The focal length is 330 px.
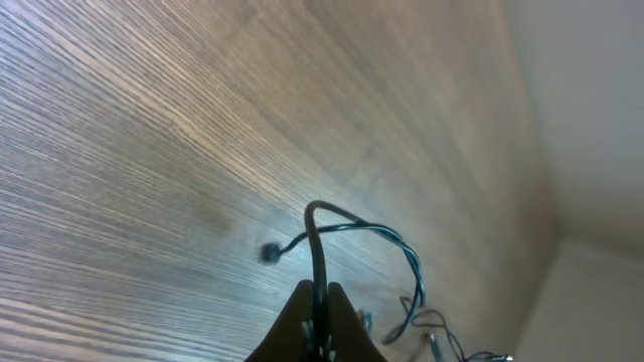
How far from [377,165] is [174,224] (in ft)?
0.663

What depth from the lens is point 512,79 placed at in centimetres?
49.5

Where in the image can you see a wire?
(314, 236)

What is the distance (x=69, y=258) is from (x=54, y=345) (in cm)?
5.4

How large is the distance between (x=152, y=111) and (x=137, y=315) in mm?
135

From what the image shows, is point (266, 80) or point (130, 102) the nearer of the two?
point (130, 102)

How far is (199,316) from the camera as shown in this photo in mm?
245

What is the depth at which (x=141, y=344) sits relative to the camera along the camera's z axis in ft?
0.728

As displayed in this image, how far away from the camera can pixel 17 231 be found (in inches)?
6.62

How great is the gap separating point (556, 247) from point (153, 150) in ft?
3.448

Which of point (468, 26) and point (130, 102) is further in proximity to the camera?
point (468, 26)

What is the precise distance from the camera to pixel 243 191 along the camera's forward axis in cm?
24.6

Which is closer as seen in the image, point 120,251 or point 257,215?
point 120,251

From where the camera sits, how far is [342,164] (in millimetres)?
306

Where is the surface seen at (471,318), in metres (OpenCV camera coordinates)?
(0.277, 0.254, 0.603)

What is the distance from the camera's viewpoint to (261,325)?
0.940 feet

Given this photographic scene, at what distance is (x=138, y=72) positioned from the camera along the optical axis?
7.33 inches

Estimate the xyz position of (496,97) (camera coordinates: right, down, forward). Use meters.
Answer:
(0.254, -0.124, 0.474)
